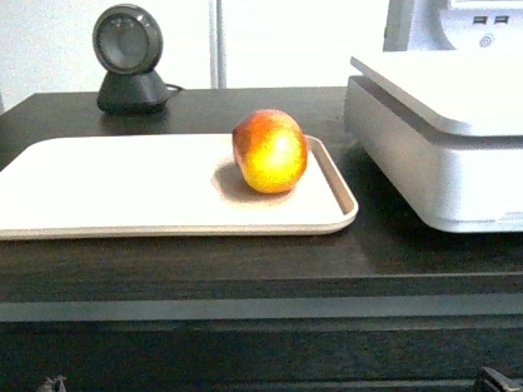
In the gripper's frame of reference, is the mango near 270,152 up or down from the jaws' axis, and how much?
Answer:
Down 0.053 m.
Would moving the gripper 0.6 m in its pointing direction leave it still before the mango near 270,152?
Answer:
Nope.
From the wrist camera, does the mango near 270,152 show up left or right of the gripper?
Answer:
Right!
